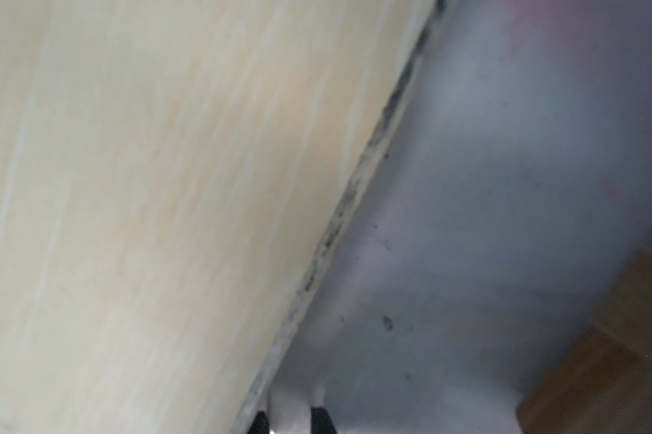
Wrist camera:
Operator: left or right for the flat pale wood board located at x=62, y=186
(1) left
(2) right
Robot: 1
Operator: To get the flat pale wood board located at x=62, y=186 straight ahead of the gripper, up or down in its camera view?
(1) down
(2) up
Robot: 2
Operator: Let me know the depth of the flat pale wood board located at x=62, y=186.
(1) 0.036 m
(2) 0.074 m
Robot: 2
